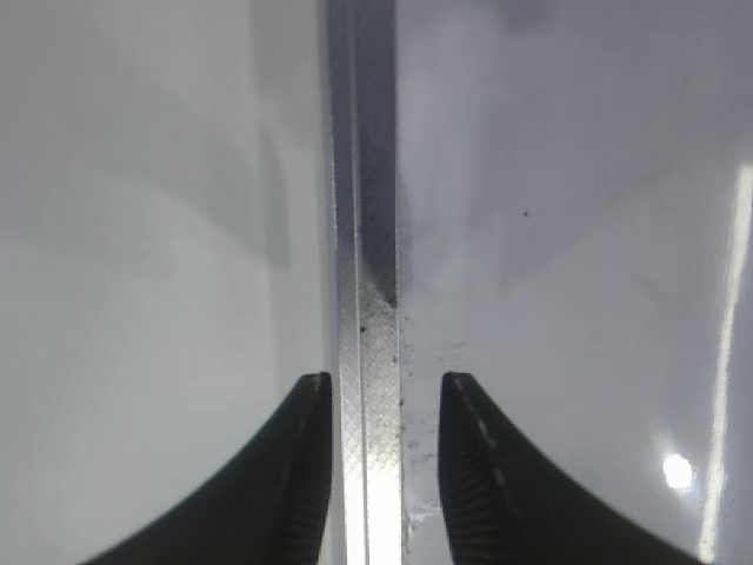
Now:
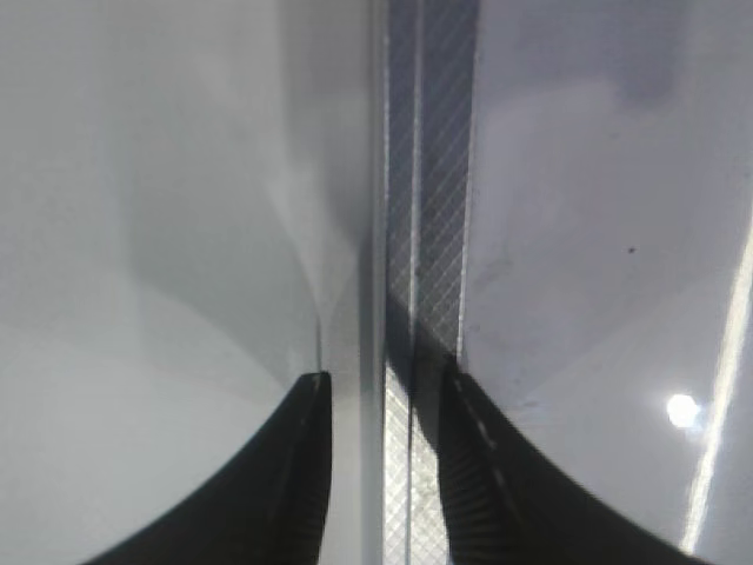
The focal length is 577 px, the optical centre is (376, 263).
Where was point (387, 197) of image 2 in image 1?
[336, 172]
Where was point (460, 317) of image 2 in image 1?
[397, 267]
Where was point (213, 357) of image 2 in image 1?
[201, 307]
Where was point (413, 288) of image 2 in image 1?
[357, 240]
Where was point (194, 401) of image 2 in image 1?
[185, 346]
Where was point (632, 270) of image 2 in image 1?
[528, 229]
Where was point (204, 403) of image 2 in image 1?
[193, 347]
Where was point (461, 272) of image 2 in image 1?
[395, 230]
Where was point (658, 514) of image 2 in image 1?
[579, 450]
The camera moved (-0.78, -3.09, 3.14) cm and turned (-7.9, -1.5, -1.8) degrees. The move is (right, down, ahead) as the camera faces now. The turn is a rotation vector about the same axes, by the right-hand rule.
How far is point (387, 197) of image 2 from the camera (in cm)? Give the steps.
In image 1: (336, 172)
Lens distortion: small
Corrected for the turn = (336, 172) rotated by (7.9, 1.5, 1.8) degrees = (354, 87)
Parallax in y = 87 - 197 = -110 px
Pixels from centre = 87 - 263 = -176 px
Depth = (focal length * move down - pixels from centre * move ahead) / parallax = (577 * (-3.09) - (-176) * 3.14) / (-110) = (-1782.93 - (-552.64)) / (-110) = -1230.29 / (-110) = 11.2 cm
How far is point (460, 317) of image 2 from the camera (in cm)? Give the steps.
In image 1: (397, 267)
Lens distortion: small
Corrected for the turn = (397, 267) rotated by (7.9, 1.5, 1.8) degrees = (414, 188)
Parallax in y = 188 - 317 = -129 px
Pixels from centre = 188 - 263 = -75 px
Depth = (focal length * move down - pixels from centre * move ahead) / parallax = (577 * (-3.09) - (-75) * 3.14) / (-129) = (-1782.93 - (-235.5)) / (-129) = -1547.43 / (-129) = 12.0 cm
